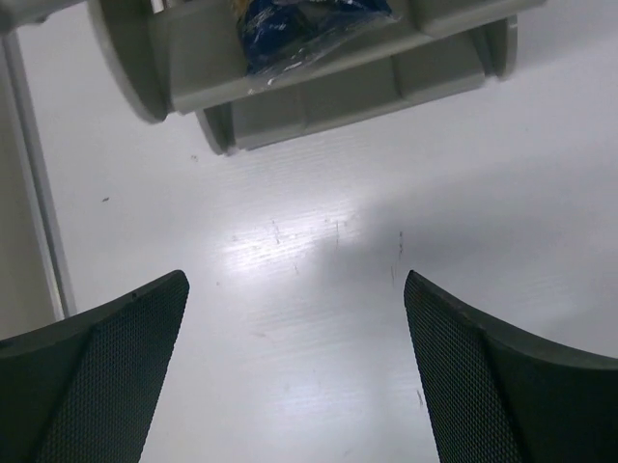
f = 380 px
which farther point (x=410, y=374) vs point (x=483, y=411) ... Point (x=410, y=374).
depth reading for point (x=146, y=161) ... 351 mm.
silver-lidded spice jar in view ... No.
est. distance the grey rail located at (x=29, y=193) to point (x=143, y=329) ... 371 mm.
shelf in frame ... Yes.
